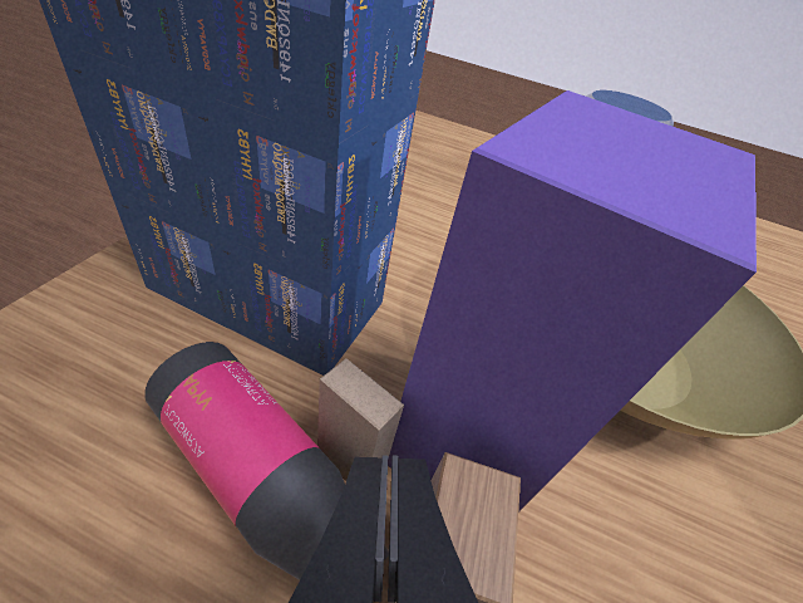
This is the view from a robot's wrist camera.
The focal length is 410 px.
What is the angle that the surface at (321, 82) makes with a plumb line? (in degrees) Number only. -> 0
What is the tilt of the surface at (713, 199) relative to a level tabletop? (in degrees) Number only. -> 0
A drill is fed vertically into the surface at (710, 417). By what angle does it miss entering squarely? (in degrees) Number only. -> 40
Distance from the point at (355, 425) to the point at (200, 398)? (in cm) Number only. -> 7
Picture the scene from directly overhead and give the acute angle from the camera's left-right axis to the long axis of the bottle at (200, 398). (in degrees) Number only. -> 43
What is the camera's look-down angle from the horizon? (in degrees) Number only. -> 44
